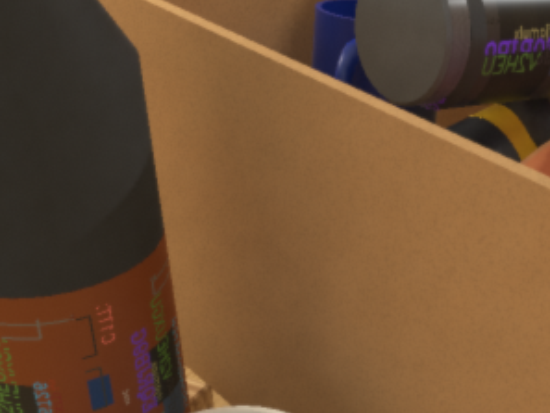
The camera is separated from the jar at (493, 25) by 0.545 meters.
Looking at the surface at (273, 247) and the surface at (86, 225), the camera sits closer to the surface at (86, 225).
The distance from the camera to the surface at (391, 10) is 0.567 meters.
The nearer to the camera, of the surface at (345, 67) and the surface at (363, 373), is the surface at (363, 373).
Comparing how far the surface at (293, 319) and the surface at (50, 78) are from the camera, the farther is the surface at (293, 319).
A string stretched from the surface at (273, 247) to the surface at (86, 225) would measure 0.115 meters.
